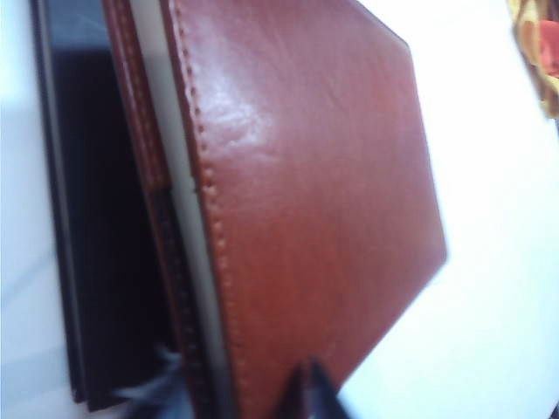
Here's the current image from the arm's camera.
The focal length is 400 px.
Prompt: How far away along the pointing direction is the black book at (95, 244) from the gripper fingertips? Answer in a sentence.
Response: That'd be 5.8 centimetres.

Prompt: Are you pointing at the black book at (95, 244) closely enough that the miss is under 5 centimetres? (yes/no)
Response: No

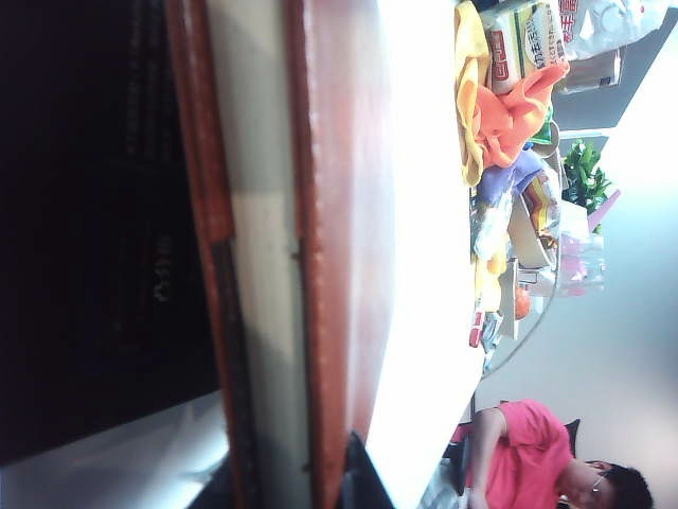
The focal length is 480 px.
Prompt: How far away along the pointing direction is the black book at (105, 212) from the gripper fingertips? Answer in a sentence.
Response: That'd be 4.7 centimetres.

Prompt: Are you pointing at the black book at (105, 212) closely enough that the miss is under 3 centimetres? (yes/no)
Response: No

